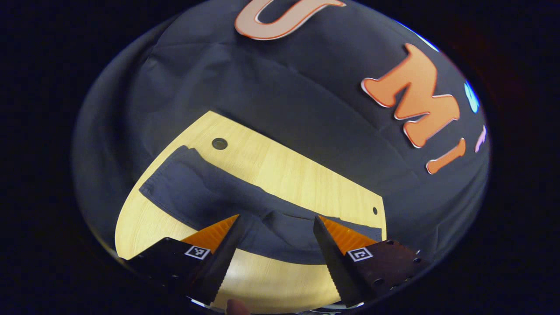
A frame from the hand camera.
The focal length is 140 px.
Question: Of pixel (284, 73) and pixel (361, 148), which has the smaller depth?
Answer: Pixel (284, 73)

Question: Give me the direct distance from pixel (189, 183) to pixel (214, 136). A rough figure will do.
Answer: Approx. 0.23 metres

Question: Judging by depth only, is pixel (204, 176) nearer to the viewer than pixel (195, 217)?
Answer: No

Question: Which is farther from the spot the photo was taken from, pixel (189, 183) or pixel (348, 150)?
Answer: Pixel (348, 150)

